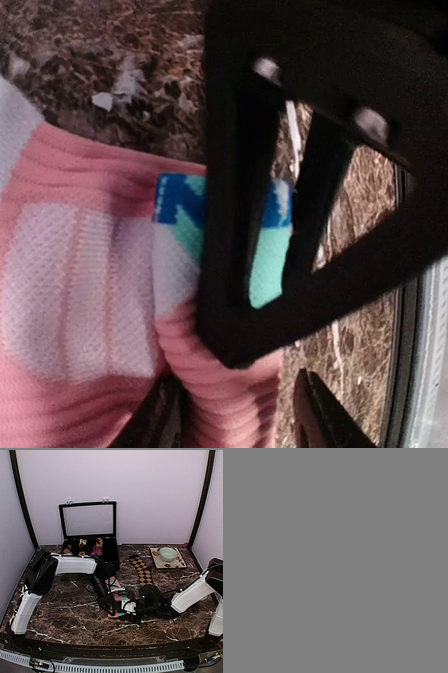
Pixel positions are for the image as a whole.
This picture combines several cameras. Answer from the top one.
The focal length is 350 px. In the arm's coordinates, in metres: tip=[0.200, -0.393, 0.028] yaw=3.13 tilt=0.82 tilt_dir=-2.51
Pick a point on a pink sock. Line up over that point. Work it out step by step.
Pink sock: pixel (65, 264)
Spot straight below the gripper: (238, 389)
Error right in the image ≈ -0.042 m
Error up in the image ≈ 0.041 m
Image right, in the arm's axes = (cos(yaw), sin(yaw)) = (cos(3.13), sin(3.13)) = (-1.000, 0.012)
Image up, in the arm's axes = (-sin(yaw), cos(yaw)) = (-0.012, -1.000)
Move = error right × image right + error up × image up = -0.042 × (-1.000, 0.012) + 0.041 × (-0.012, -1.000) = (0.042, -0.042) m
New position = tip + move = (0.200, -0.393) + (0.042, -0.042) = (0.242, -0.435) m
Length of the move = √(0.042² + (-0.042)²) = 0.059 m
Lined up already (within 0.02 m)? 0.059 ≥ 0.02, so no
